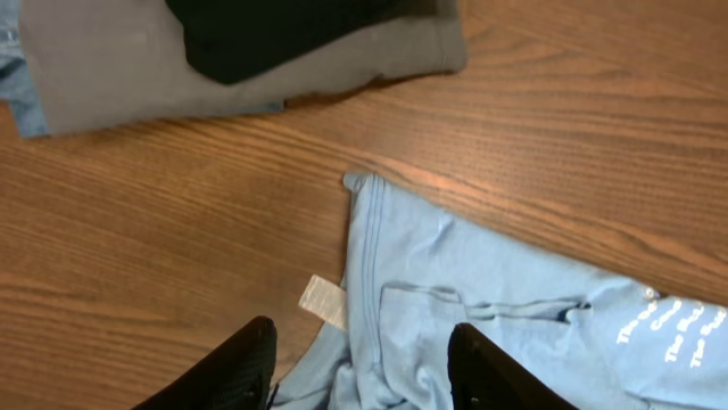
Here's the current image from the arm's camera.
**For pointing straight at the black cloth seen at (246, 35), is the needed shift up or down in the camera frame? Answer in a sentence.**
Per the wrist feed, pointing the jaws at the black cloth seen at (246, 35) needs a move up.

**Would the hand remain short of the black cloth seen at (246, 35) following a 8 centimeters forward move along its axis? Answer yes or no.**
yes

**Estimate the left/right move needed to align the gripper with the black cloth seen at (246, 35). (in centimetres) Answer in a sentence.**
To be in line with the black cloth seen at (246, 35), the fingertips should slide 6.1 centimeters to the left.

